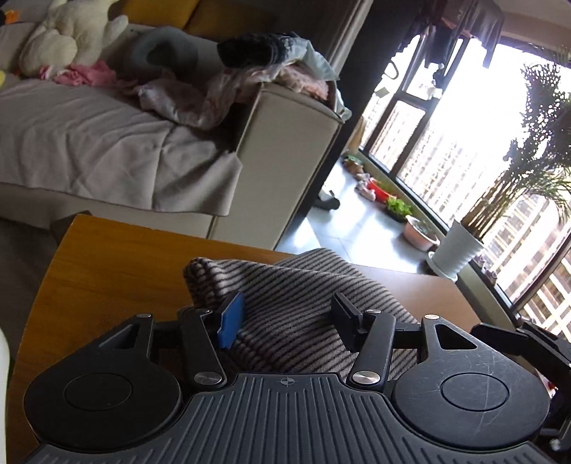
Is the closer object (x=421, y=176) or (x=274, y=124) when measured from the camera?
(x=274, y=124)

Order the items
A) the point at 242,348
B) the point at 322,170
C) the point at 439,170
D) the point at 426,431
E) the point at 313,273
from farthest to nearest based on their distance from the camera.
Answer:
1. the point at 439,170
2. the point at 322,170
3. the point at 313,273
4. the point at 242,348
5. the point at 426,431

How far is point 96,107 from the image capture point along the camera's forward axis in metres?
0.56

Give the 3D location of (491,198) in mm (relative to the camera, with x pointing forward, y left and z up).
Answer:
(1464, -1441, 241)

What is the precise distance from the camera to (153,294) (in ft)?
0.59

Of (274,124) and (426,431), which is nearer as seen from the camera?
(426,431)

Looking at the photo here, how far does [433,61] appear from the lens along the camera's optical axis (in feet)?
6.47

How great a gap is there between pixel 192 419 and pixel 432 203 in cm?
277.6

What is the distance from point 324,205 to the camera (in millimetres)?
1777

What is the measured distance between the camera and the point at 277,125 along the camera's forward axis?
635 millimetres

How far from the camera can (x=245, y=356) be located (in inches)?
4.90

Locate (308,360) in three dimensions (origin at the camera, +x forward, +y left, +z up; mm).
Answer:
(121, -11, -63)

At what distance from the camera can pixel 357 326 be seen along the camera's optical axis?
105 millimetres

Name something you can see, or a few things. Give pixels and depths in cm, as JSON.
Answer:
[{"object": "potted palm", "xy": [461, 246], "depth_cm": 156.8}, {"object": "brown wooden table", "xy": [117, 271], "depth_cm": 17.9}]

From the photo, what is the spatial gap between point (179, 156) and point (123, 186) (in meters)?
0.17

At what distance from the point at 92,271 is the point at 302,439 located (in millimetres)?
197

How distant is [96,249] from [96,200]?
0.56 metres

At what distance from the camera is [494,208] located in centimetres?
143.5
